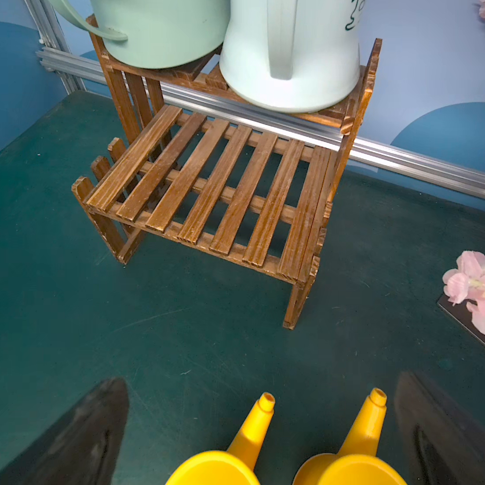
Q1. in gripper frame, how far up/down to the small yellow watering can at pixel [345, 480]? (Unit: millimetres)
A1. down 213

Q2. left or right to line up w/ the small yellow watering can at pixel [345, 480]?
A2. right

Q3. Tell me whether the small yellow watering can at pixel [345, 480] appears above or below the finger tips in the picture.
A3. below

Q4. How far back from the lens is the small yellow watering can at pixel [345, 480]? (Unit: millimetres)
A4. 261

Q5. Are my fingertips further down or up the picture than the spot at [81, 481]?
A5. up

